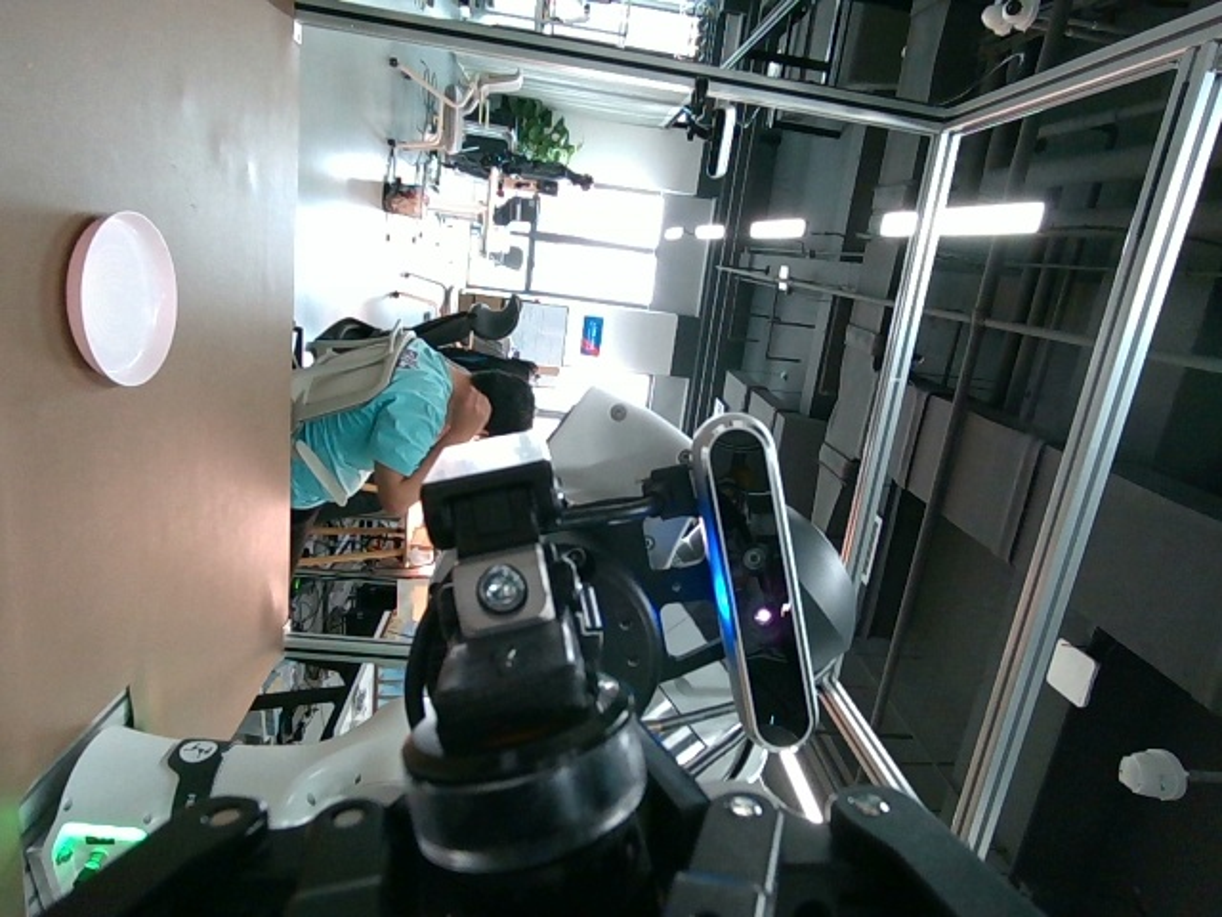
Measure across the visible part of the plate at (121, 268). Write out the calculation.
True span ~ 17.8 cm
Edges: (122, 213), (122, 384)
Span in pixels = 384 - 213 = 171 px
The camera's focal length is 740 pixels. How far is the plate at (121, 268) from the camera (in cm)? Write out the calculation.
Depth = focal length * true span / span in pixels = 740 * 17.8 / 171 = 77.0 cm
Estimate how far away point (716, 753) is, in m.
0.310
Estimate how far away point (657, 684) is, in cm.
27.2
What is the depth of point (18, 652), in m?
0.683
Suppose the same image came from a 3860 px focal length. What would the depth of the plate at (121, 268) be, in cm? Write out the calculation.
Depth = focal length * true span / span in pixels = 3860 * 17.8 / 171 = 401.8 cm
